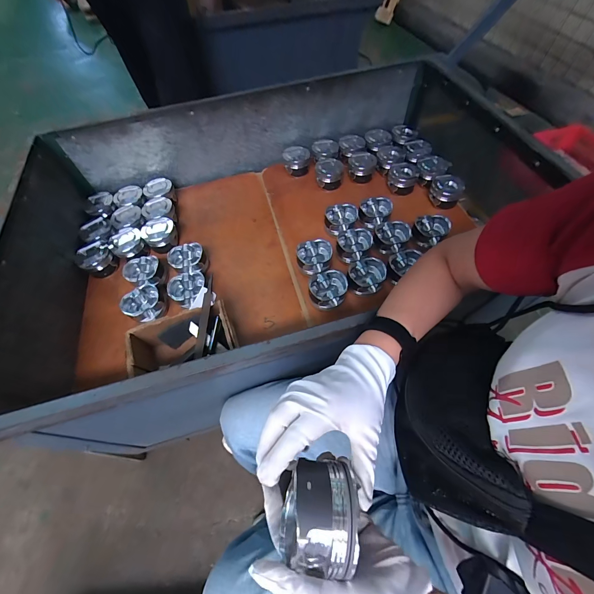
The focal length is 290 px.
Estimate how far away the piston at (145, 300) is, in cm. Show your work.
Edges: (119, 303), (165, 303)
True size ≈ 10.8 cm
Apparent size = 165 - 119 = 46 px
Distance = focal length · true size / apparent size = 290 · 10.8 / 46 = 68.1 cm
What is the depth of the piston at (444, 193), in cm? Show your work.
Edges: (428, 191), (464, 191)
True size ≈ 10.1 cm
Apparent size = 464 - 428 = 36 px
Distance = focal length · true size / apparent size = 290 · 10.1 / 36 = 81.4 cm
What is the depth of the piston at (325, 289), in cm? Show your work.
Edges: (328, 269), (328, 309)
True size ≈ 9.1 cm
Apparent size = 309 - 269 = 40 px
Distance = focal length · true size / apparent size = 290 · 9.1 / 40 = 66.0 cm
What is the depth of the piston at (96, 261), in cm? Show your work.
Edges: (85, 245), (106, 277)
True size ≈ 9.6 cm
Apparent size = √((106 - 85)² + (277 - 245)²) = 38 px
Distance = focal length · true size / apparent size = 290 · 9.6 / 38 = 73.3 cm
